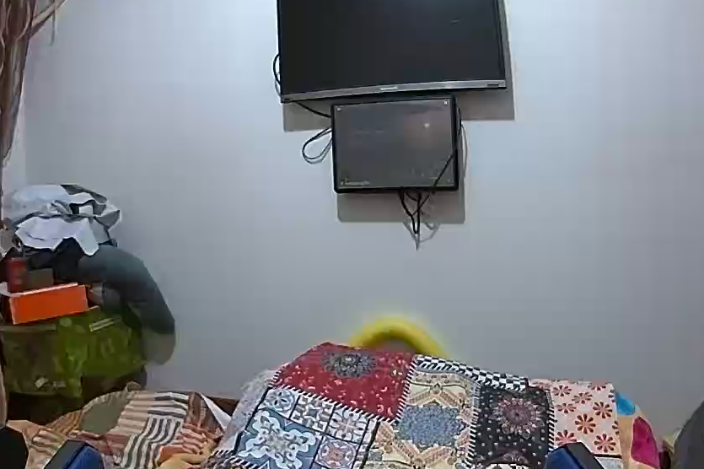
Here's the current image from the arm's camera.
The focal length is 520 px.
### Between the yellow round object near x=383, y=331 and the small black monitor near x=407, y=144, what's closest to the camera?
small black monitor

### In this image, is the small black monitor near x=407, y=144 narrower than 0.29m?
nope

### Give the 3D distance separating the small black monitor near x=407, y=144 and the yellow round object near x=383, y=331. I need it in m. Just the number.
0.612

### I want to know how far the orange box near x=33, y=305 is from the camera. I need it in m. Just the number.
1.549

